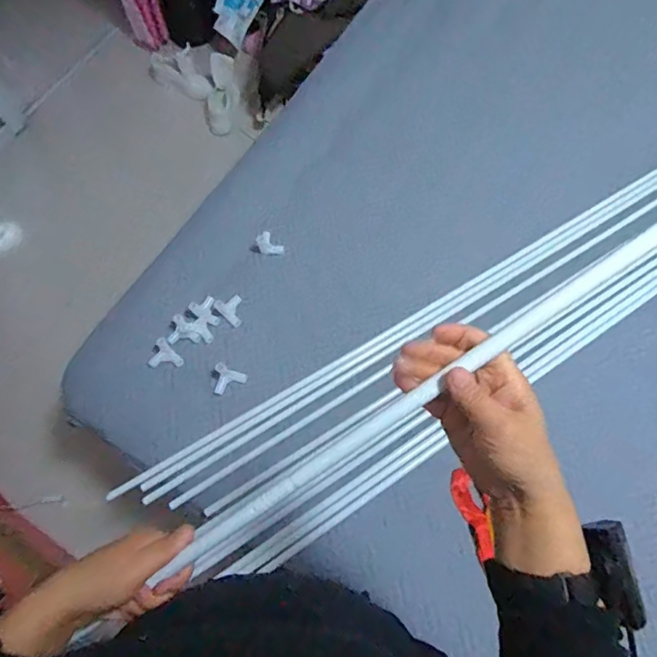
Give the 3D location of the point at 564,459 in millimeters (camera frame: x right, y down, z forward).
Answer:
(457, 254, 967)

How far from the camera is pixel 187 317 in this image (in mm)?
1060

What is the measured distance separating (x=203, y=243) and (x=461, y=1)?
40.06 inches

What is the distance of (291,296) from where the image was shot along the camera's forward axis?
108.3 centimetres

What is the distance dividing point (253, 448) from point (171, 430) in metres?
0.190

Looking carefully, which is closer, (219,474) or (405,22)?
(219,474)

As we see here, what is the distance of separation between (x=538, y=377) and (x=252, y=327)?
0.597 m

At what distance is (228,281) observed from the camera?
108.9cm

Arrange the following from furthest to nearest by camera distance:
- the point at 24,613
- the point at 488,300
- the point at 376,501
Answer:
the point at 488,300
the point at 376,501
the point at 24,613

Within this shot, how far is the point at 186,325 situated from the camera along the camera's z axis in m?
1.049

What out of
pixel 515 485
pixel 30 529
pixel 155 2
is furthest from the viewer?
pixel 155 2

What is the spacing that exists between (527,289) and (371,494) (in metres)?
0.547

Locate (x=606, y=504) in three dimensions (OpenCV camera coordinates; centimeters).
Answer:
(51.4, 32.6, 92.3)

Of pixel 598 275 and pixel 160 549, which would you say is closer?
pixel 160 549

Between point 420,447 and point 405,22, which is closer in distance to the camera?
point 420,447

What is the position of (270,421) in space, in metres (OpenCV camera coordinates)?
(-0.113, 0.181, 0.976)

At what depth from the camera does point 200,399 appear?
102.3 cm

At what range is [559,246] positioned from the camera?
1110mm

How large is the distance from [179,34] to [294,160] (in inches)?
50.67

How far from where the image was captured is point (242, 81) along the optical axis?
1.881 m

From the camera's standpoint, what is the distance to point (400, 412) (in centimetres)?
96.8

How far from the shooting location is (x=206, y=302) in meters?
1.070

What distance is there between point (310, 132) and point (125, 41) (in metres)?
1.519
